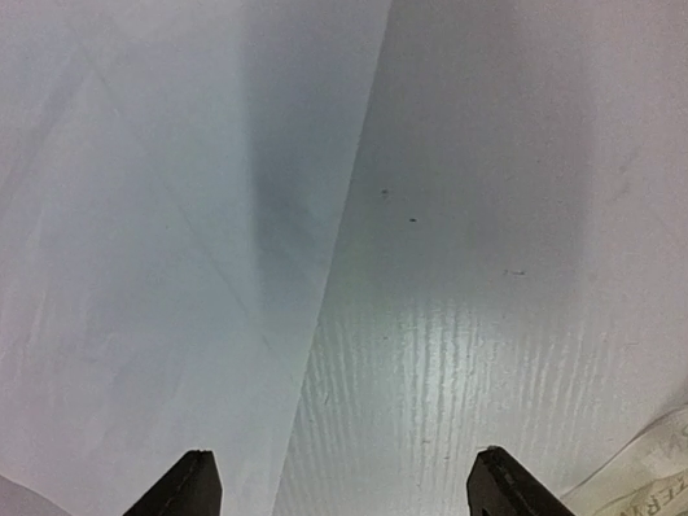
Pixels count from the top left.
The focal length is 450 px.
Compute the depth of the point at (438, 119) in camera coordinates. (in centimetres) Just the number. 13.8
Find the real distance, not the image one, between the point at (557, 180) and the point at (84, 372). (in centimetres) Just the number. 23.4
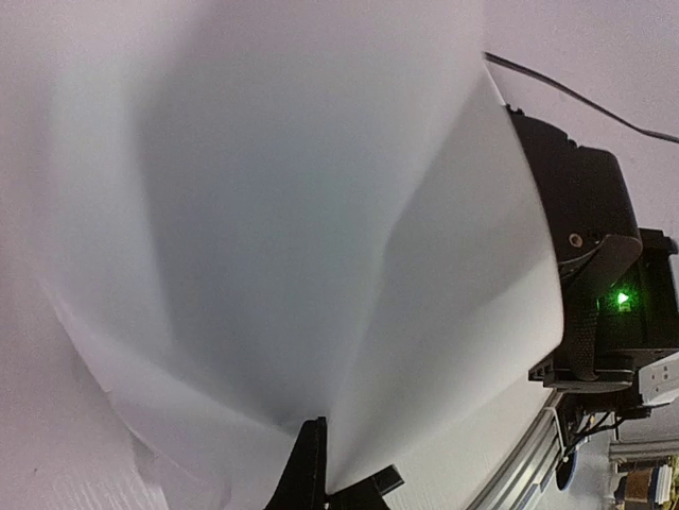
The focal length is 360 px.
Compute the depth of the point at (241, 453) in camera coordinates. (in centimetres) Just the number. 14.4
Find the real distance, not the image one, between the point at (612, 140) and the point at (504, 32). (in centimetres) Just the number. 30.8
